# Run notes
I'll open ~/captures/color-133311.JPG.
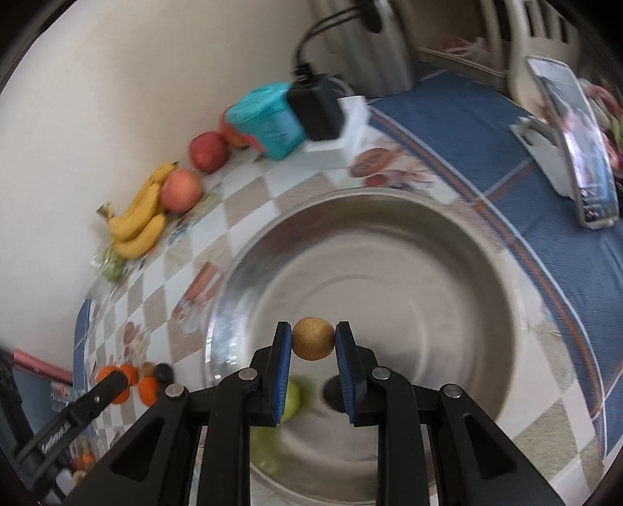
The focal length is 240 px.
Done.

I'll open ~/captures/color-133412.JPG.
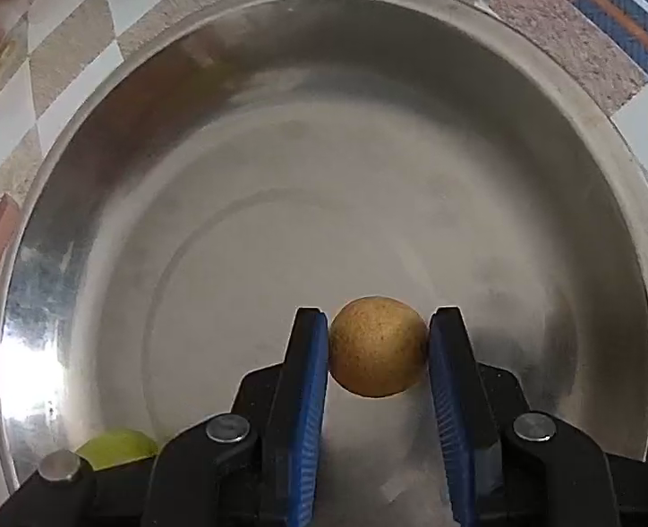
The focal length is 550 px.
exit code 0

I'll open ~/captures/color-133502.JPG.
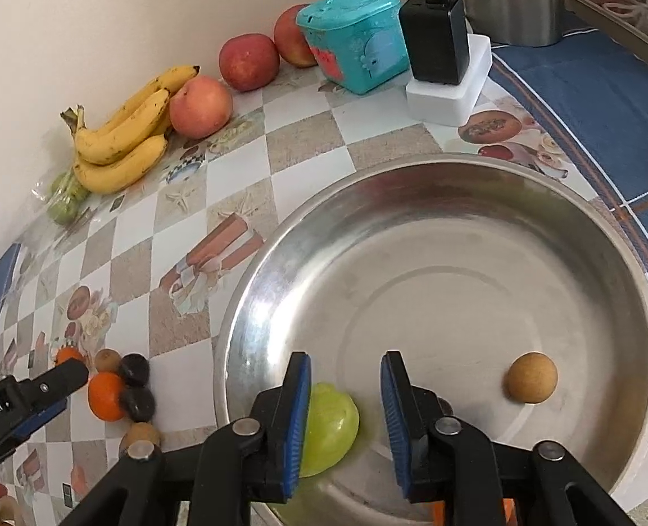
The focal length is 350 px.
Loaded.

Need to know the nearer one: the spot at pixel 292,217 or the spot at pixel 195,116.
spot at pixel 292,217
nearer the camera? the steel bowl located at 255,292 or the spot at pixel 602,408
spot at pixel 602,408
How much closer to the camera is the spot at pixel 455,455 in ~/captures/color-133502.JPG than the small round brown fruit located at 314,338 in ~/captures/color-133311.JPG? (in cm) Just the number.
6.3
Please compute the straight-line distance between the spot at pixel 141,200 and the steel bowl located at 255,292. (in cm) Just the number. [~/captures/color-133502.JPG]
24.3
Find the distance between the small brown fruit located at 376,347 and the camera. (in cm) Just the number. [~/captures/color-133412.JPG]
12.9
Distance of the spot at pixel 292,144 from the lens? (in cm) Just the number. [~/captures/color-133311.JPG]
29.0
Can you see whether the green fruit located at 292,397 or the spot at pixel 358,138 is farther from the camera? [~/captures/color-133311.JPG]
spot at pixel 358,138
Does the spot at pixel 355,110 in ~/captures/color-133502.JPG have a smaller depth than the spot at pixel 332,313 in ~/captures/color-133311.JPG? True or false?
false
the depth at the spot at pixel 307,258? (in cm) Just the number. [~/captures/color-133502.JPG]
21.8
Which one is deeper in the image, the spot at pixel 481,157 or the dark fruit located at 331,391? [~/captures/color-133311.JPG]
spot at pixel 481,157
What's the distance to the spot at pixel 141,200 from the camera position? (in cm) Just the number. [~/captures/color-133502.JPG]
35.3
